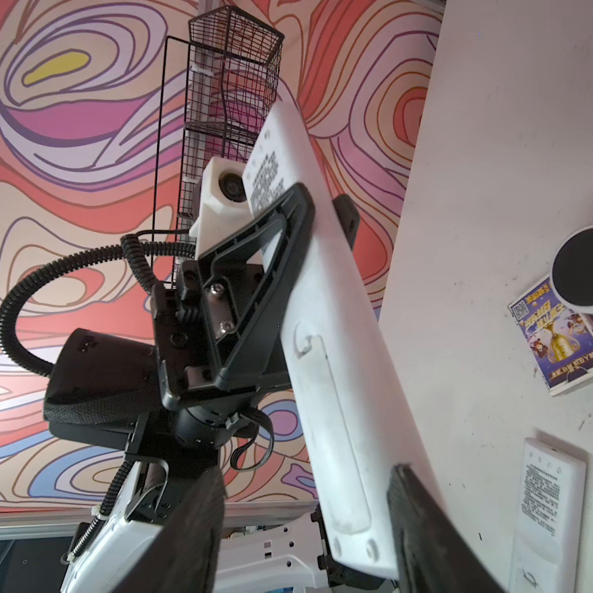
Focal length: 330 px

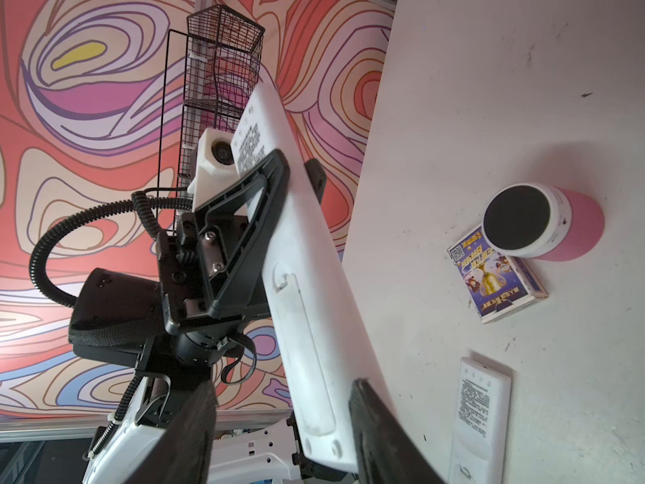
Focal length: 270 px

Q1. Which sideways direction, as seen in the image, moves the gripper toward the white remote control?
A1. right

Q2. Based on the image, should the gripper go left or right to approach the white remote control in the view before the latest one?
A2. right

